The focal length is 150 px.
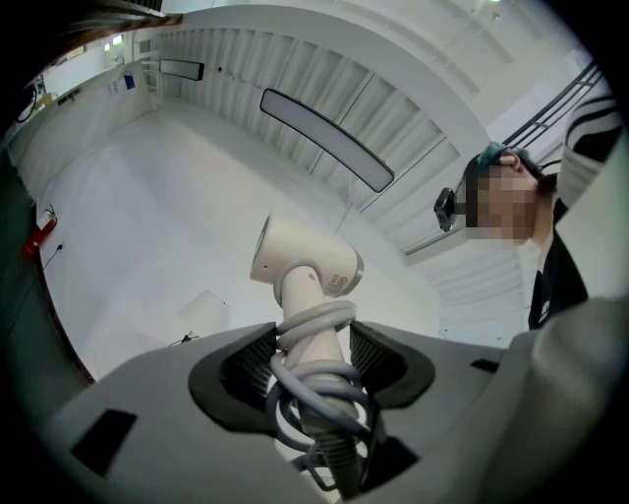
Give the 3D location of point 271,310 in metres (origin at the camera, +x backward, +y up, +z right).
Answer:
(-0.847, -0.354, -0.270)

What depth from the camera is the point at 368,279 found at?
130.4 cm

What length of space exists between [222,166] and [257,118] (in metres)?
0.86

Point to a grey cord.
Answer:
(316, 323)

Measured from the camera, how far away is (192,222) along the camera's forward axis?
2.738 feet

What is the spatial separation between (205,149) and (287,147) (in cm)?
89.9

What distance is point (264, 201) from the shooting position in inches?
46.33

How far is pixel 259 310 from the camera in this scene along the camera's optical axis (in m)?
0.82

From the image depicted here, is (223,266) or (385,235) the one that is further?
(385,235)

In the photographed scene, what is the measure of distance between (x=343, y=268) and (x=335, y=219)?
1.39 metres

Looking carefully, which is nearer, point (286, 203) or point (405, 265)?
point (286, 203)

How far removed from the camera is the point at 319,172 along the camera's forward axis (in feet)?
5.21

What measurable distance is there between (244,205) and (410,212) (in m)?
1.63

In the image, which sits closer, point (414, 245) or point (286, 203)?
point (286, 203)

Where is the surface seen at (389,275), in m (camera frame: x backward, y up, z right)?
(-1.466, -0.240, 0.776)

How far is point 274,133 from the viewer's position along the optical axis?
1.43m

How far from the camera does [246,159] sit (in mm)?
1299

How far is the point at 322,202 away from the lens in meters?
1.49
